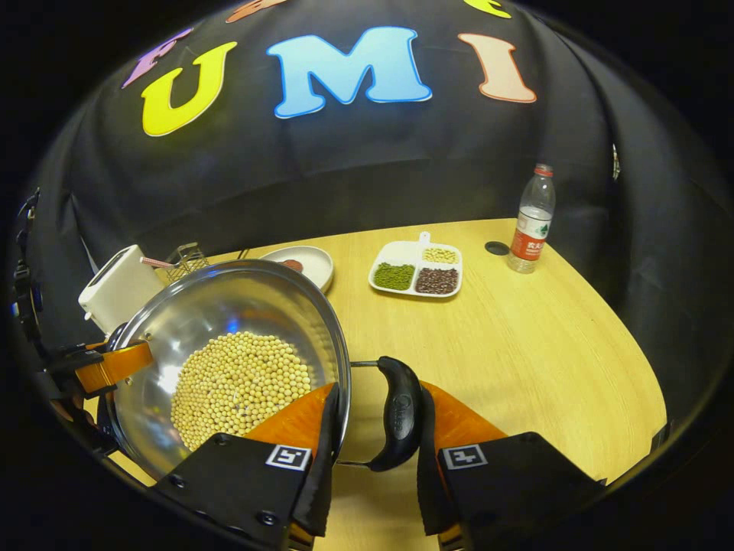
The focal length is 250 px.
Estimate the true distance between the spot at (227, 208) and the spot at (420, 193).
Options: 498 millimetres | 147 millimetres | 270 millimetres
498 millimetres
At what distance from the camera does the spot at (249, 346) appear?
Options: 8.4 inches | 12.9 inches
8.4 inches
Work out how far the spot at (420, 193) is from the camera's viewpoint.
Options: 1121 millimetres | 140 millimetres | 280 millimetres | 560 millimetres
560 millimetres
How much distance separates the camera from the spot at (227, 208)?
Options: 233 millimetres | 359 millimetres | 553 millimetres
553 millimetres
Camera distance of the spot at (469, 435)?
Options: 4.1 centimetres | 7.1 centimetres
7.1 centimetres
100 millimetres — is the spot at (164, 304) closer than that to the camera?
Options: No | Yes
No
